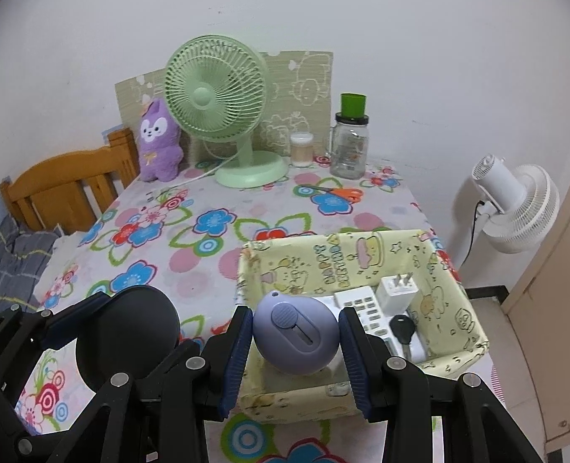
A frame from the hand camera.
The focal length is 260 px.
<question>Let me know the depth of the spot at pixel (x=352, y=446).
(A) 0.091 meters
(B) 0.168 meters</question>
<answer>B</answer>
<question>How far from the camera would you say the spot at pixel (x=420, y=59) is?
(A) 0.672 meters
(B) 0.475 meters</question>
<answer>B</answer>
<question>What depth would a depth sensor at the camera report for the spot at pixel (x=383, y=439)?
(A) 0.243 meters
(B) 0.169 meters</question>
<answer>B</answer>
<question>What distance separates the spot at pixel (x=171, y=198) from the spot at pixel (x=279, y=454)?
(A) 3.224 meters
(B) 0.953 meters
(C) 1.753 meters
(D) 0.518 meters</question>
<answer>D</answer>
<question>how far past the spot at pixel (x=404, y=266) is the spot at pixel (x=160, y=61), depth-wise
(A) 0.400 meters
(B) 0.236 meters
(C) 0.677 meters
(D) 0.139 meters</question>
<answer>B</answer>
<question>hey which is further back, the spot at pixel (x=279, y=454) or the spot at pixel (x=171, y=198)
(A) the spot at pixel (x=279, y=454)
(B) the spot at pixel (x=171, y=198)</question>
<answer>B</answer>
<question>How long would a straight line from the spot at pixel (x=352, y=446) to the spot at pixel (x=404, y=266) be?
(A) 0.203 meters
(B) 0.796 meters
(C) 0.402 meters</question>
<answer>A</answer>
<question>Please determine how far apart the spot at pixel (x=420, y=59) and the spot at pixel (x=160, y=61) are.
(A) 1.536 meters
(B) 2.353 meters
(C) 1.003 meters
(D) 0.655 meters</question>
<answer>D</answer>
